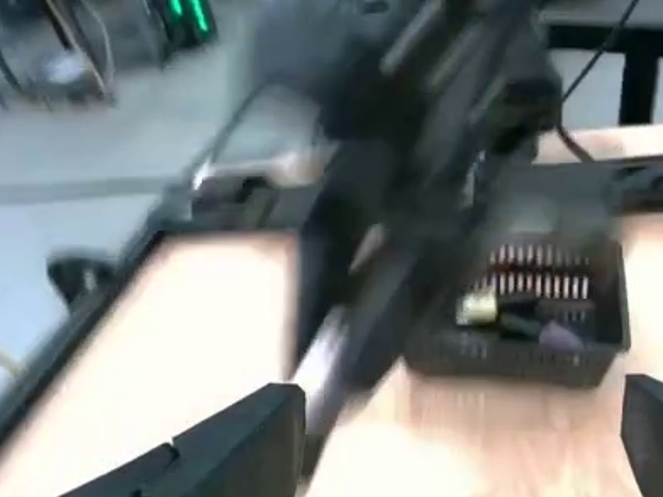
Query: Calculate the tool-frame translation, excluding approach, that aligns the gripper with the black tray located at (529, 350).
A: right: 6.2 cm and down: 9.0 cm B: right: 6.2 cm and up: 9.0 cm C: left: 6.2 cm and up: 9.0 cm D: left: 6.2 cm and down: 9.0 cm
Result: A
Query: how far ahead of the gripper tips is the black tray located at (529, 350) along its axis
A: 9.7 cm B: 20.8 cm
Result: B
